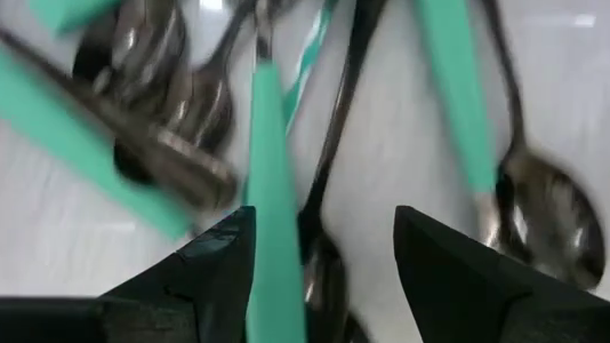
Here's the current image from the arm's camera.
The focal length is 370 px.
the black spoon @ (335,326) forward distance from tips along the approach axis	0.8 centimeters
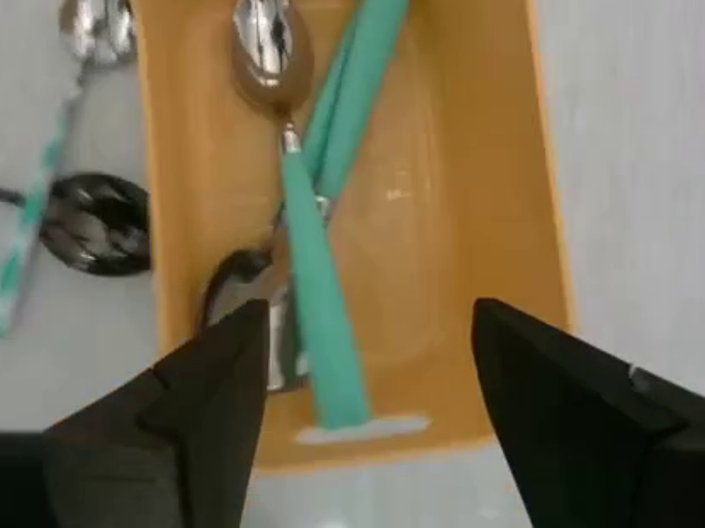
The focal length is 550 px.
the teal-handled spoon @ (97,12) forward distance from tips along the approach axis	15.9 centimeters
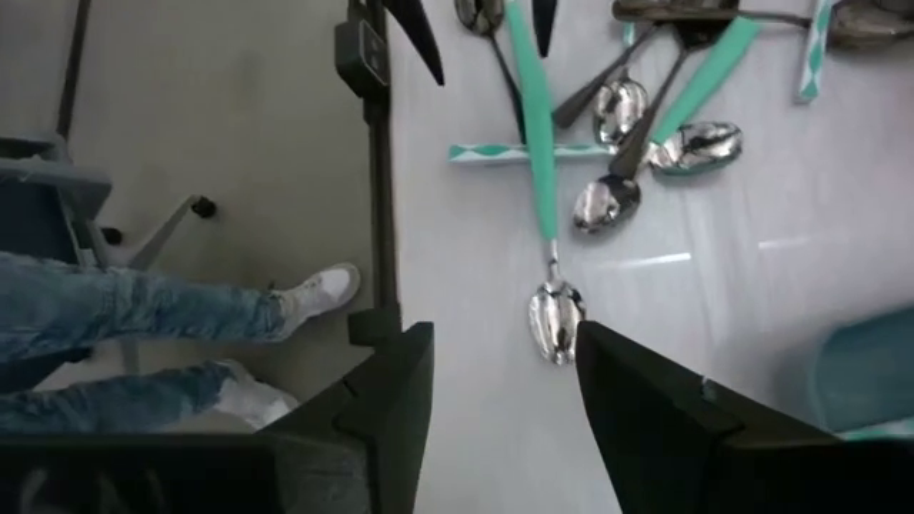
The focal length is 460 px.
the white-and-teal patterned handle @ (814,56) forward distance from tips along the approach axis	24.1 centimeters
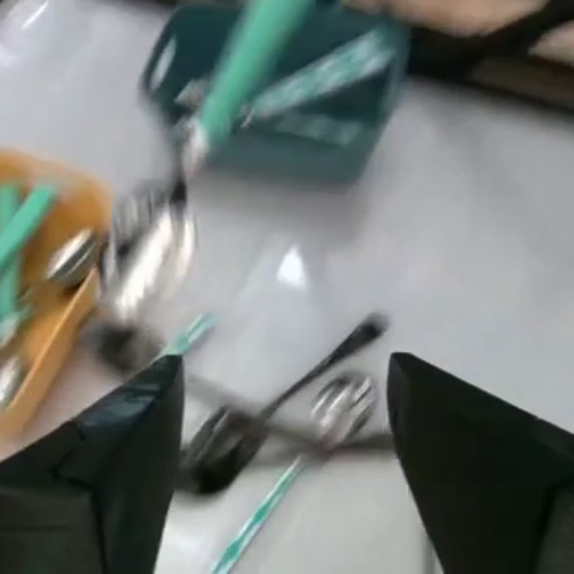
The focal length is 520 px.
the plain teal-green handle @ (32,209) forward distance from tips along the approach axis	29.6 centimeters
